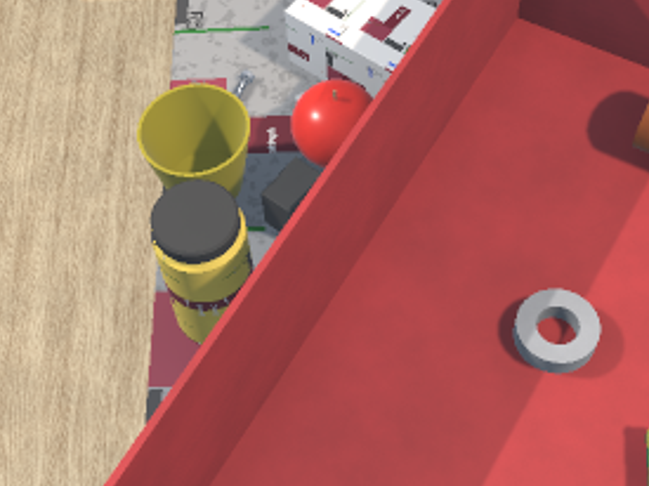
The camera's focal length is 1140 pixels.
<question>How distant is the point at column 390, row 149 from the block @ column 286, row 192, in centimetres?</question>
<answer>about 9.4 cm</answer>
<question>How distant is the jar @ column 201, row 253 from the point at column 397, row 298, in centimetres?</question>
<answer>about 20.0 cm</answer>
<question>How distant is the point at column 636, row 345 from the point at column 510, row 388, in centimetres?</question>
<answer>about 10.1 cm</answer>
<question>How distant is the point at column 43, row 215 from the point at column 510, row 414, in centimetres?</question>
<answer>about 110.5 cm</answer>
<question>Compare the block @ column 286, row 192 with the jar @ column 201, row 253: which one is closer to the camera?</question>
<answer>the jar</answer>
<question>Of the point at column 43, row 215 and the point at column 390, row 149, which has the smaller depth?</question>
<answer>the point at column 390, row 149</answer>
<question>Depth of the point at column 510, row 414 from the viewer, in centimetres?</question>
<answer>about 85.3 cm</answer>
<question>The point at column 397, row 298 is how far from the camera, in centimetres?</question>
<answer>about 90.5 cm</answer>
